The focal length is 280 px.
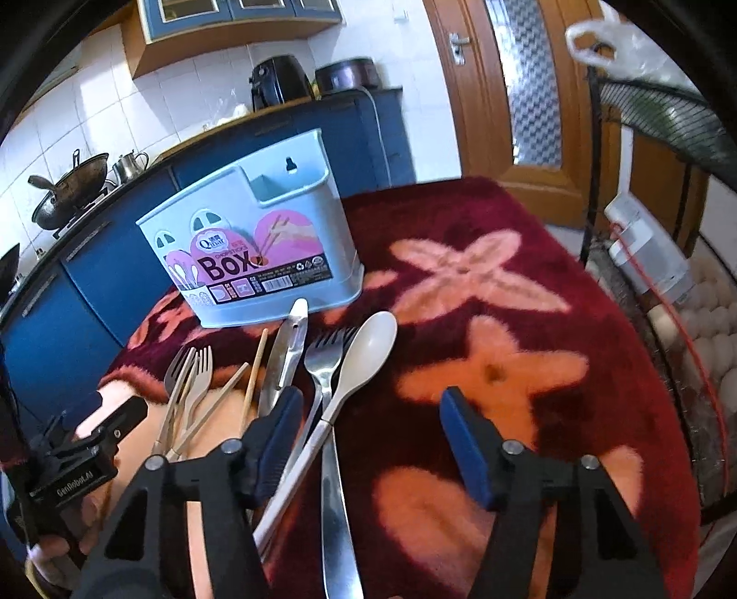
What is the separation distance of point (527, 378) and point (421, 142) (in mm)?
1585

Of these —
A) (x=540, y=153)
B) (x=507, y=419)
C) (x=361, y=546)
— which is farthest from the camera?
(x=540, y=153)

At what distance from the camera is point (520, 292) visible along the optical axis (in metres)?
0.195

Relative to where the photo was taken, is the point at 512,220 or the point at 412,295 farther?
the point at 512,220

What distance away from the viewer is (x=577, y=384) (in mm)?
122

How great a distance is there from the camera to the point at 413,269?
9.93 inches

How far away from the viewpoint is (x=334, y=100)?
878 mm

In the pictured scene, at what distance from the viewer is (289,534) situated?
10.6 centimetres

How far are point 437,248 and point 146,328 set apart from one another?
40.8 cm

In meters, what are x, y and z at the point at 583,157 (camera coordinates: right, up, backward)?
(1.005, 0.762, -0.872)

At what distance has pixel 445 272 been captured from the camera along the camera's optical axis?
0.784 ft

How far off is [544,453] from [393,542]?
3.20 inches

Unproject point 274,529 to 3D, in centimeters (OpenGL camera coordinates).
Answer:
(-4.7, -10.3, -10.6)

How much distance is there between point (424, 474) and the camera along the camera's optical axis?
11.7cm

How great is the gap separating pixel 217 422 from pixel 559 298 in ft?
0.865

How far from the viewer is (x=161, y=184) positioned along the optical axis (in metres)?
0.524

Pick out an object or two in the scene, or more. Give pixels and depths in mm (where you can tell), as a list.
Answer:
- steel fork (327, 364): 173 mm
- white spoon (369, 346): 172 mm
- black wire rack (654, 120)
- pale forks (198, 380): 198 mm
- knife (288, 350): 195 mm

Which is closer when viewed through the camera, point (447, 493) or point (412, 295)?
point (447, 493)
